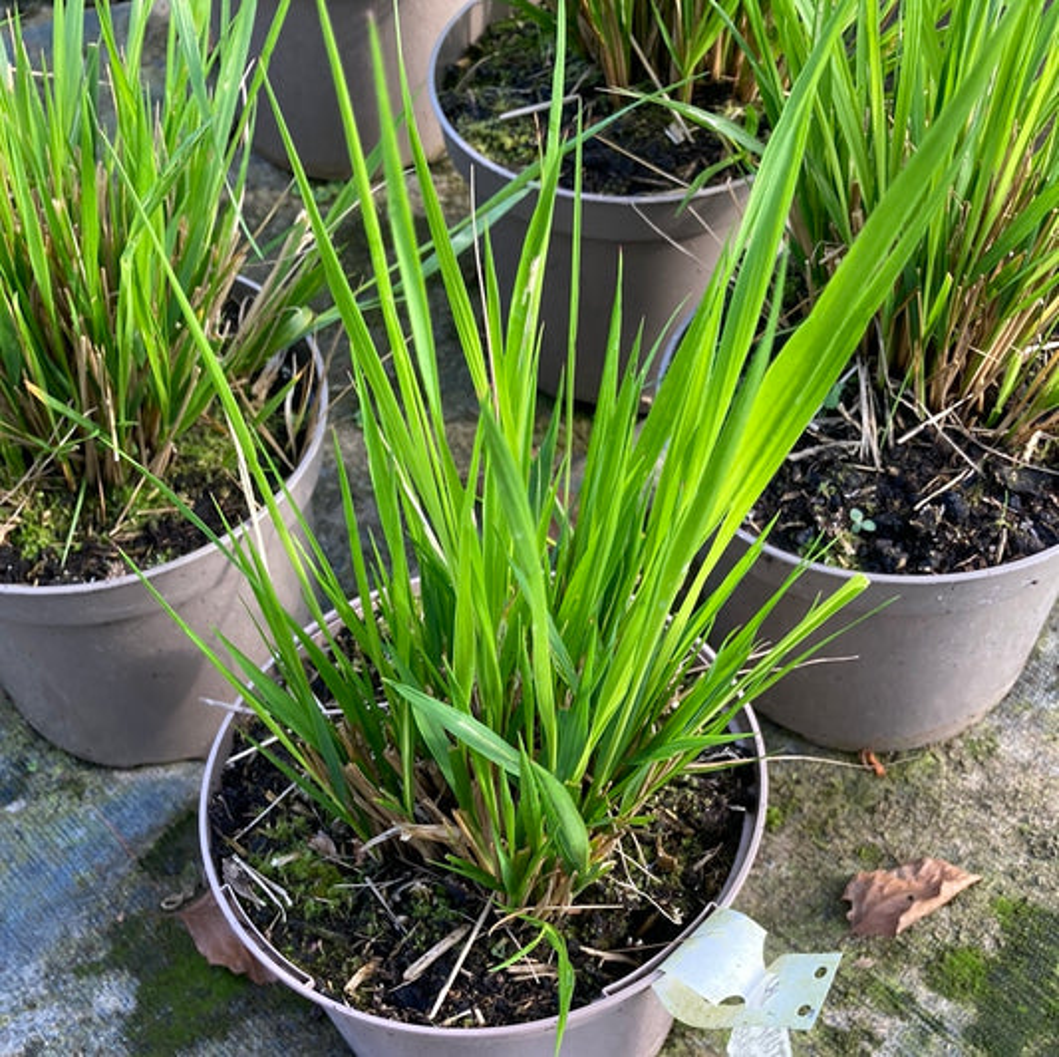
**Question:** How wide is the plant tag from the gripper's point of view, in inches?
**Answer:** 1.8 inches

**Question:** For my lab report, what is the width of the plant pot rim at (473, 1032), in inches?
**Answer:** 6.1 inches

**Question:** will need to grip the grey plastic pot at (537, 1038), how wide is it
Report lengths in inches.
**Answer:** 5.7 inches

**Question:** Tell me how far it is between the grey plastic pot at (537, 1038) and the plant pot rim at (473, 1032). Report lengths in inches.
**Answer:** 1.0 inches

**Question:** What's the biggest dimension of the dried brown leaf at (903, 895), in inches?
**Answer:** 1.9 inches

